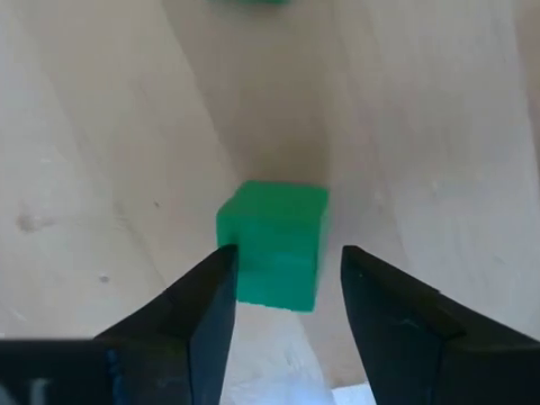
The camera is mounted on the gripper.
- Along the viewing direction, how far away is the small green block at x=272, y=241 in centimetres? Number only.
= 10.7
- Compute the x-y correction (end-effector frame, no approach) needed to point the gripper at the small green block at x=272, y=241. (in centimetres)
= 0.5 left, 0.7 up
